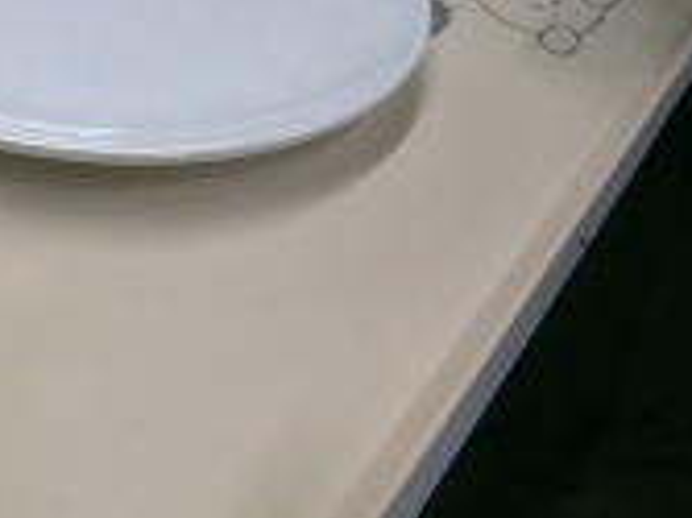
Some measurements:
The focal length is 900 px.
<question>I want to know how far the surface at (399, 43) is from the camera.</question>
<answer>In camera coordinates, the surface at (399, 43) has a depth of 0.299 m.</answer>
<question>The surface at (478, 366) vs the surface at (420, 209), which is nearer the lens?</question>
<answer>For the surface at (478, 366) versus the surface at (420, 209), closer to the camera is the surface at (478, 366).</answer>
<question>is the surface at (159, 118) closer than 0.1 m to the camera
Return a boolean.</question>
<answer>False</answer>
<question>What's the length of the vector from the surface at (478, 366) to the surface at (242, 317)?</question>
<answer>The surface at (478, 366) and the surface at (242, 317) are 0.056 m apart.</answer>
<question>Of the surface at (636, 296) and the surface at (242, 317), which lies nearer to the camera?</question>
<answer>Of the surface at (636, 296) and the surface at (242, 317), the camera is closer to the surface at (242, 317).</answer>
